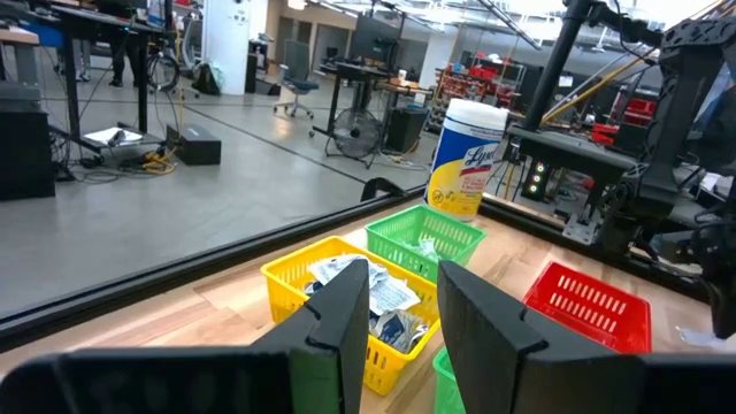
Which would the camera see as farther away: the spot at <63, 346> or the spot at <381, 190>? the spot at <381, 190>
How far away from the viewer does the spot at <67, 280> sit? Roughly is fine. approximately 155cm
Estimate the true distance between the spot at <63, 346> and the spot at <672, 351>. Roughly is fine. approximately 69cm
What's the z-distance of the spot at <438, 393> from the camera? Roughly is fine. approximately 29cm
